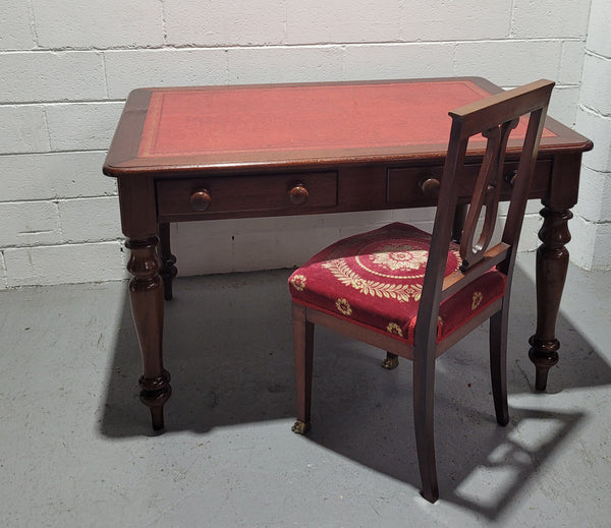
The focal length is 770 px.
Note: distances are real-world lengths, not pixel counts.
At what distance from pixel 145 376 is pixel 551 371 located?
122 cm

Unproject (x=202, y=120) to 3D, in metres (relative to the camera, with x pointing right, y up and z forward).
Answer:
(-0.29, 0.41, 2.19)

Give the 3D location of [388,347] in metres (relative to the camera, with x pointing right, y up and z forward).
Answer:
(0.20, -0.20, 1.82)

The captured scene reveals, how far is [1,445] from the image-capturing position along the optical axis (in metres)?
2.06

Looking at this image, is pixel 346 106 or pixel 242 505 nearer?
pixel 242 505

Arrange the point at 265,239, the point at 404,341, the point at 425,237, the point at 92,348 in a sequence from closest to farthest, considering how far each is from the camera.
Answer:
the point at 404,341 → the point at 425,237 → the point at 92,348 → the point at 265,239

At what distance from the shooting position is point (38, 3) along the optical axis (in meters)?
2.54

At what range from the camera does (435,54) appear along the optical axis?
9.26 feet

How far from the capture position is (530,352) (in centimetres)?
226

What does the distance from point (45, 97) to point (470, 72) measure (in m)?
1.54

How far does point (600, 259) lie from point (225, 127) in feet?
5.56

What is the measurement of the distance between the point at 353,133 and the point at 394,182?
0.66 ft

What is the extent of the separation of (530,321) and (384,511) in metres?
1.09

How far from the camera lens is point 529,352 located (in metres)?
2.26

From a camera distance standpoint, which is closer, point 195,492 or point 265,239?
point 195,492

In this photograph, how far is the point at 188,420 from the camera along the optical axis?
7.06ft

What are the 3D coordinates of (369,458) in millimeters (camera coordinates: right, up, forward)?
(165, -503, 1996)

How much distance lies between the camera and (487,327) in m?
2.64

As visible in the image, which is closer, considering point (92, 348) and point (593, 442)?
point (593, 442)

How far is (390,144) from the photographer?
196cm

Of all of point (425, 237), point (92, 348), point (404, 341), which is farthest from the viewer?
point (92, 348)

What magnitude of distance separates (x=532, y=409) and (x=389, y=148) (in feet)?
2.84

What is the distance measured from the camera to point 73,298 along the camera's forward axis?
9.32 ft
